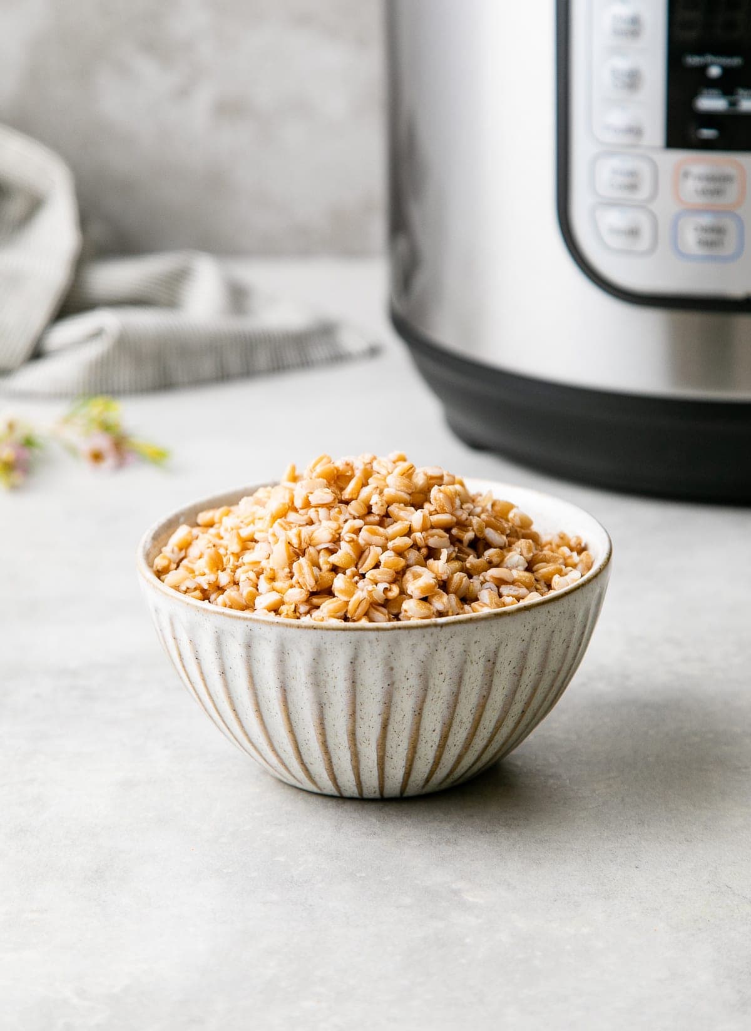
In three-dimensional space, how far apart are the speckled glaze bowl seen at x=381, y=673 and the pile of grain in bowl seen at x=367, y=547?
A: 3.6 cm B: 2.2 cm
A
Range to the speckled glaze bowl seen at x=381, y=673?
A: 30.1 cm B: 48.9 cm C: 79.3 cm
B
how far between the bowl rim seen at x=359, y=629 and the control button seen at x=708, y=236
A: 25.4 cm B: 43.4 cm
A
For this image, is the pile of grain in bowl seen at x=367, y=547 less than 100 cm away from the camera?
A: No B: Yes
B
